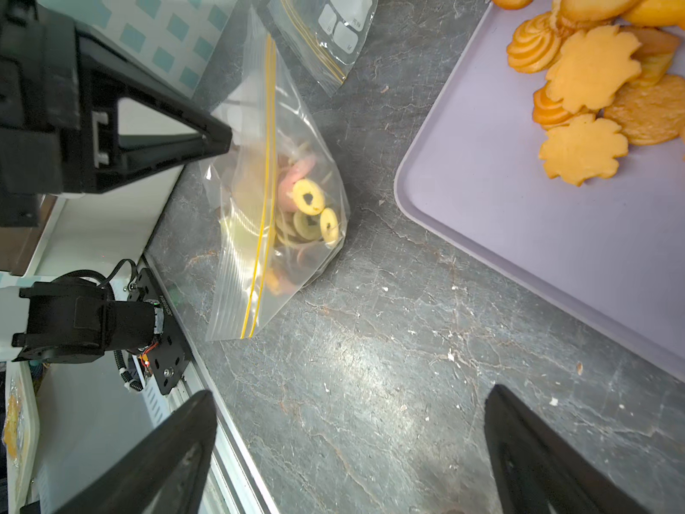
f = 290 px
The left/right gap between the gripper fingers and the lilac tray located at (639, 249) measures 17 centimetres to the right.
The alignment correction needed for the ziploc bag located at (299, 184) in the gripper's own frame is 4 centimetres to the left and 3 centimetres up.
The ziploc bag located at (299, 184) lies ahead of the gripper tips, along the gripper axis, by 15 centimetres.
